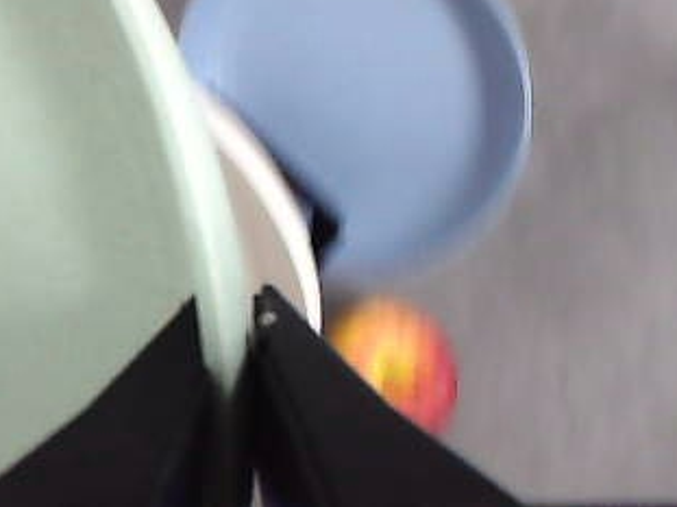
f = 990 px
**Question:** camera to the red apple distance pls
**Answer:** I'd say 0.486m.

